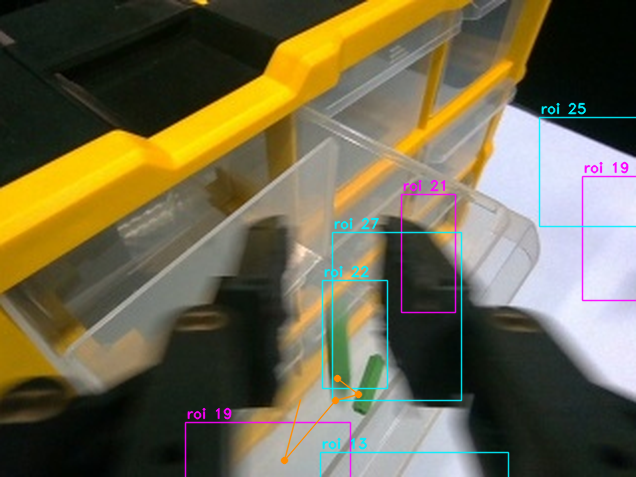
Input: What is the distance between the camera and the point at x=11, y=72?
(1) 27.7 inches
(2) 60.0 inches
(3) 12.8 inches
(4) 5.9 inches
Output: (4) 5.9 inches
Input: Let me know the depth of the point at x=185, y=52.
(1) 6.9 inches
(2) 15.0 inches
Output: (1) 6.9 inches
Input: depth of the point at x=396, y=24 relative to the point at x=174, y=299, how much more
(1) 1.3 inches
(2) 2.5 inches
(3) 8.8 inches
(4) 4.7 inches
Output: (2) 2.5 inches
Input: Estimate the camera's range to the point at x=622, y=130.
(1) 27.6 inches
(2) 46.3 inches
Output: (2) 46.3 inches
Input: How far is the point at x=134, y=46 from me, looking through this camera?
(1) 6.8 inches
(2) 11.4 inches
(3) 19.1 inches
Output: (1) 6.8 inches
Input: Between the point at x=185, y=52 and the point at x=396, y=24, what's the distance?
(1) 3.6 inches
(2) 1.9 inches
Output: (1) 3.6 inches
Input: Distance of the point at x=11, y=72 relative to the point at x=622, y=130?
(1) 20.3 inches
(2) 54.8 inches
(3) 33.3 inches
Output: (2) 54.8 inches
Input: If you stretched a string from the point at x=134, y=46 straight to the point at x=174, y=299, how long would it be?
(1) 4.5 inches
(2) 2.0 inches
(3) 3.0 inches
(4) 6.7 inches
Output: (1) 4.5 inches
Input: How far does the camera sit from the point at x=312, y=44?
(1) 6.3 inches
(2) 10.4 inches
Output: (1) 6.3 inches
